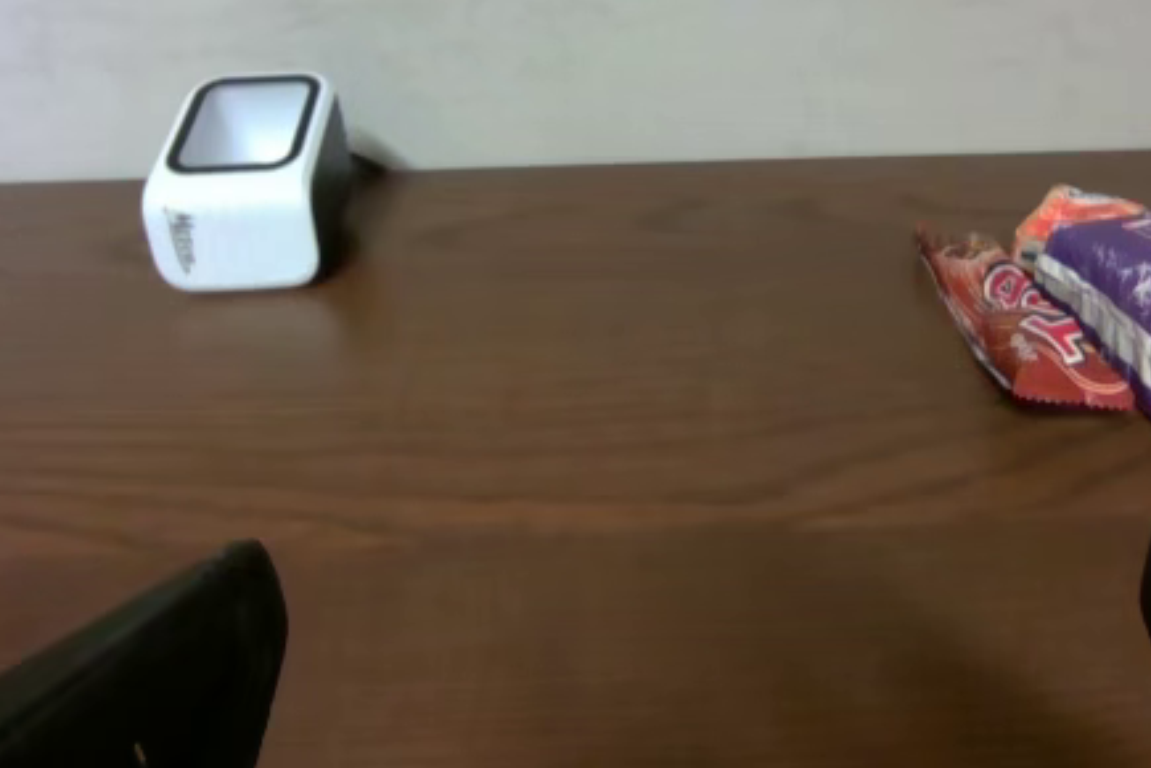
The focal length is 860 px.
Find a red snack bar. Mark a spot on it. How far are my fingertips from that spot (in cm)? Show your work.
Where the fingertips would meet: pixel (689, 606), depth: about 9.5 cm
Red snack bar: pixel (1030, 345), depth: about 37.3 cm
Ahead = object depth - fingertip depth = 37.3 - 9.5 = 27.8 cm
Right of the fingertips: about 14.8 cm
Down from the fingertips: about -1.1 cm
Total distance = sqrt(ahead^2 + right^2 + down^2) = sqrt(27.8^2 + 14.8^2 + (-1.1)^2) = 31.5 cm
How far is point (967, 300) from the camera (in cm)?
43.7
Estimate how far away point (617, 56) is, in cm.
58.0
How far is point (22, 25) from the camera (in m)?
0.551
